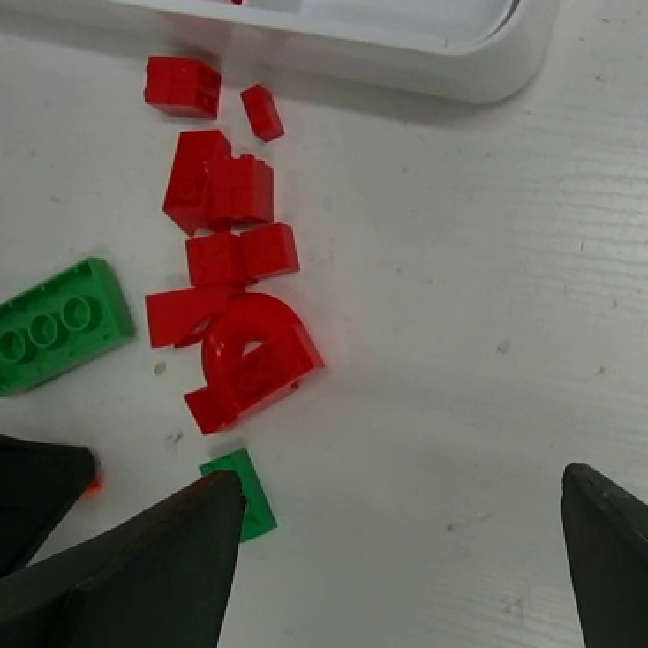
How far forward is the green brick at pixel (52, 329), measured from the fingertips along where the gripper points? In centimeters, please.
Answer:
10.8 cm
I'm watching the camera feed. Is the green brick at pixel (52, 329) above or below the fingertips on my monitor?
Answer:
above
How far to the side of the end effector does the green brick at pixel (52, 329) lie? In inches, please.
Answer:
left 5.4 in
